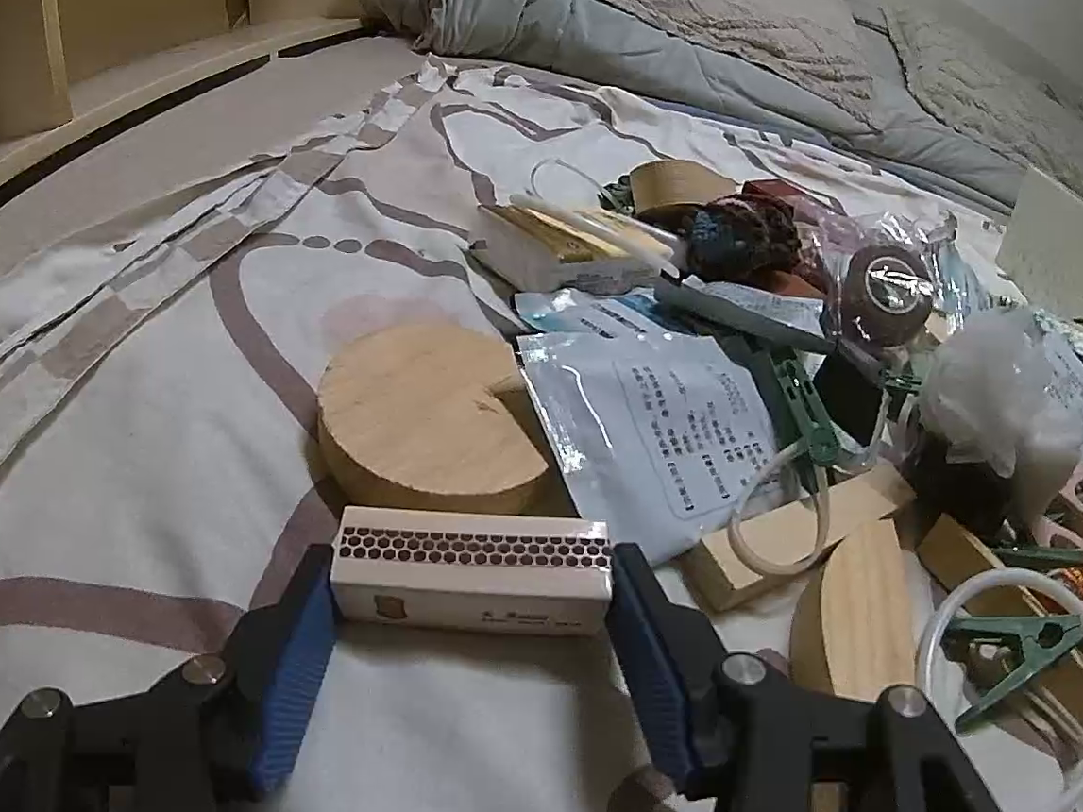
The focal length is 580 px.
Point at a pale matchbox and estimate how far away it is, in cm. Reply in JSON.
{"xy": [474, 583], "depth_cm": 10.5}
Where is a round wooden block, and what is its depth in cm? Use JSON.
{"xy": [427, 426], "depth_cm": 14.6}
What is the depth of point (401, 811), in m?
0.085
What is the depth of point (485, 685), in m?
0.109
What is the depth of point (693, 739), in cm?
6.6
